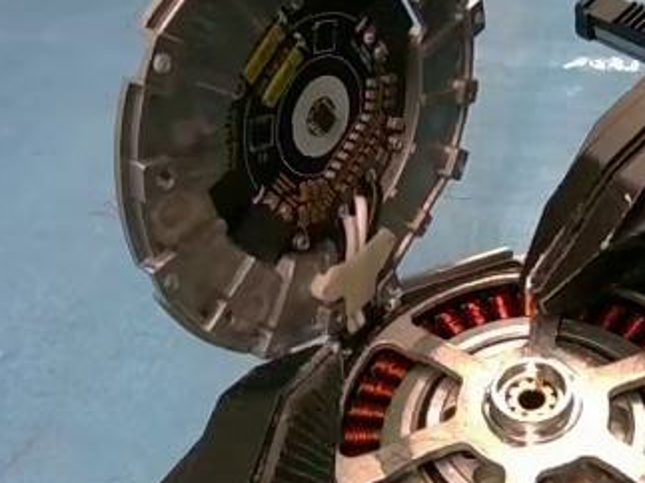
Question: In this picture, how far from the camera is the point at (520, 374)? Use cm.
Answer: 14.4 centimetres.

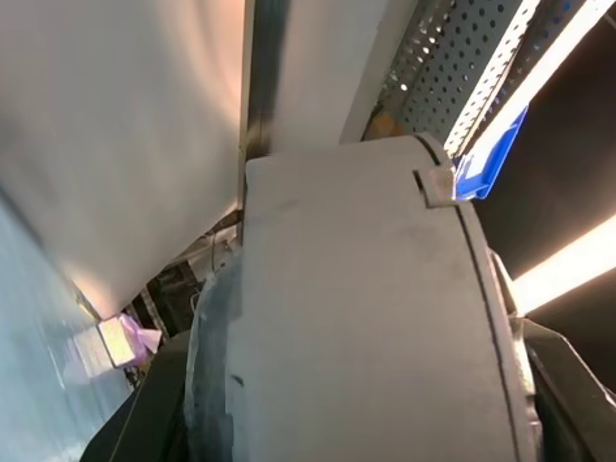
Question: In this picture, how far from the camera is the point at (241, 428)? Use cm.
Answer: 6.1 centimetres.

